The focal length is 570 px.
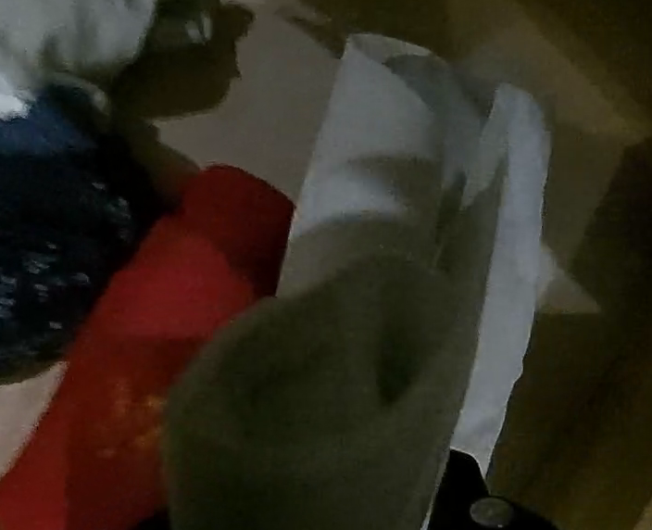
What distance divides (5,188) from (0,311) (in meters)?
0.034

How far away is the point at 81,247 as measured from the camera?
14.8cm

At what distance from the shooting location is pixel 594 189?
0.216 meters

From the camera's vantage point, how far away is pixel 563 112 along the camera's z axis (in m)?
0.218

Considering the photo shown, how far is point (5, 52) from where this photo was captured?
14.2 centimetres

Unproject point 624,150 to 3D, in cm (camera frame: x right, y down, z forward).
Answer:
(12.7, -4.9, 21.7)

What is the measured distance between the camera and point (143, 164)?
0.183 m

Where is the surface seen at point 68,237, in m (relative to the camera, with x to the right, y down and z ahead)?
(-0.071, -0.007, 0.145)

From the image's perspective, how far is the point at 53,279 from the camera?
0.145 meters

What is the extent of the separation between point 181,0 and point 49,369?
13.6 cm

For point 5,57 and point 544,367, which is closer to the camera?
point 5,57

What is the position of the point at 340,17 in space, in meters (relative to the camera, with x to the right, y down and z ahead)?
(0.005, -0.095, 0.205)

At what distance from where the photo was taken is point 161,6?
0.596 feet

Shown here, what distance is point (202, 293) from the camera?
0.460ft

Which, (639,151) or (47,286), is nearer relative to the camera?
(47,286)

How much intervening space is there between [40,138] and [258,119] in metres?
0.078

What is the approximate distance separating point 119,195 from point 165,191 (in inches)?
1.20

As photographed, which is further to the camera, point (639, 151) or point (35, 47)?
point (639, 151)

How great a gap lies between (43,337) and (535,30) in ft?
0.708

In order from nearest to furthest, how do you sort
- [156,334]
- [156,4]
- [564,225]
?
[156,334], [156,4], [564,225]

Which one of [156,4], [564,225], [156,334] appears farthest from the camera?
[564,225]

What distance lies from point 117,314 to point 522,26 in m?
0.191

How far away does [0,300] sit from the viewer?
0.462 ft
